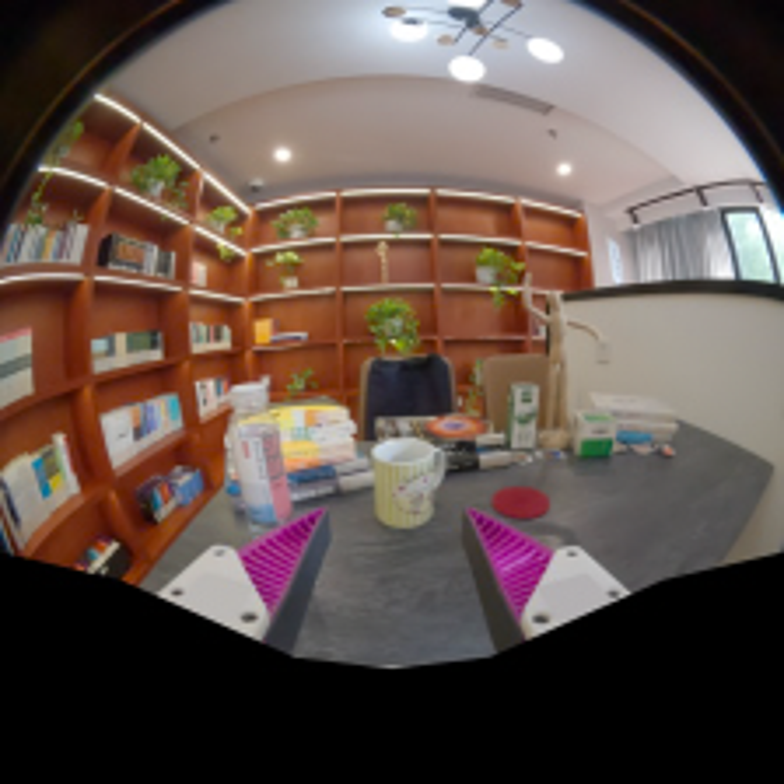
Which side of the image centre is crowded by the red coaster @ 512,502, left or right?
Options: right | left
right
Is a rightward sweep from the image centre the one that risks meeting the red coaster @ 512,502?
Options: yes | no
yes
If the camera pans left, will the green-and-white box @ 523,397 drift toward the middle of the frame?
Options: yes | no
no
